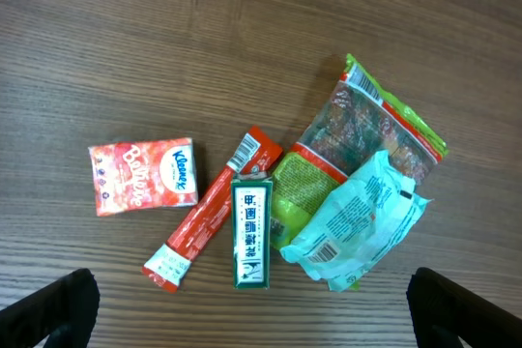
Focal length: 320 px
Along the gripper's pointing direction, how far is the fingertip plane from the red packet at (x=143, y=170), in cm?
13.3 cm.

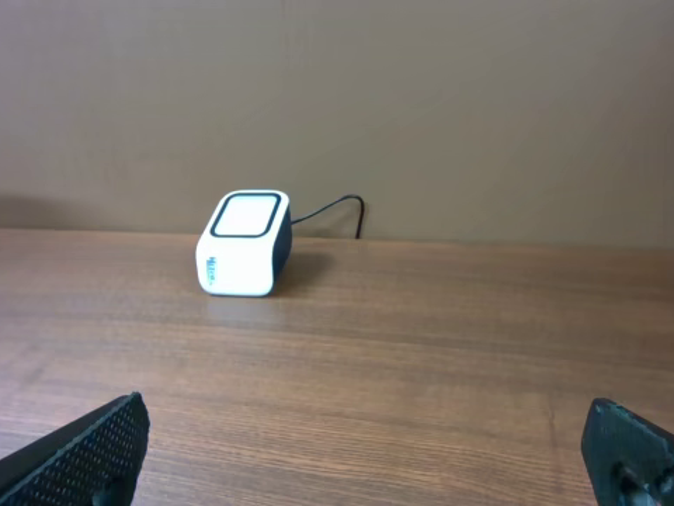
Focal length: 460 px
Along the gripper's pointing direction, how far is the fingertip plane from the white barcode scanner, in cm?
37.6 cm.

